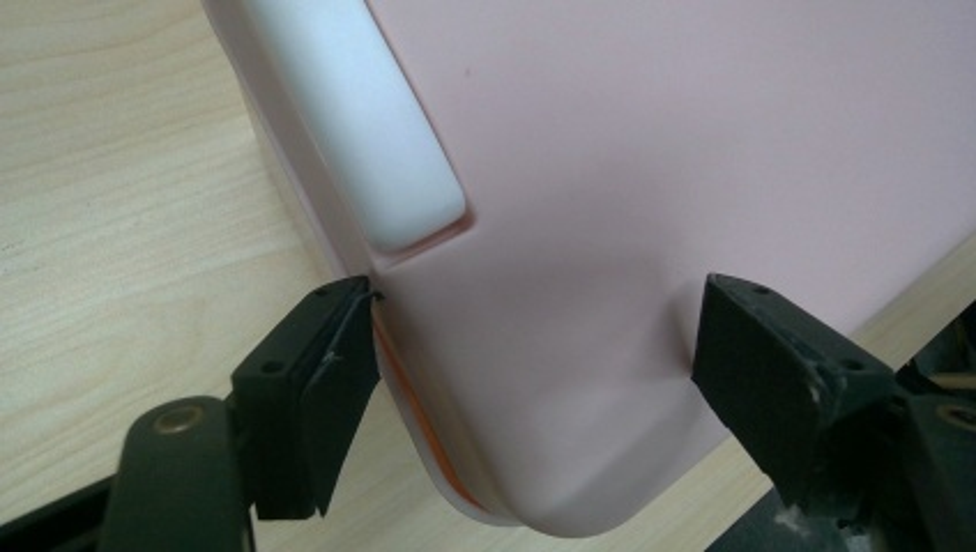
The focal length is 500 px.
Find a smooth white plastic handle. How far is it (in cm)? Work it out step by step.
Location: (357, 106)
Endpoints: (311, 132), (405, 82)
Span in pixels = √((405 − 311)² + (132 − 82)²) = 106 px
Real span ≈ 1.8 cm
Depth = focal length × real span / span in pixels = 500 × 1.8 / 106 = 8.5 cm
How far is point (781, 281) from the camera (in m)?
0.123
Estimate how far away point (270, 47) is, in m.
0.081
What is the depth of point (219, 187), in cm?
21.2
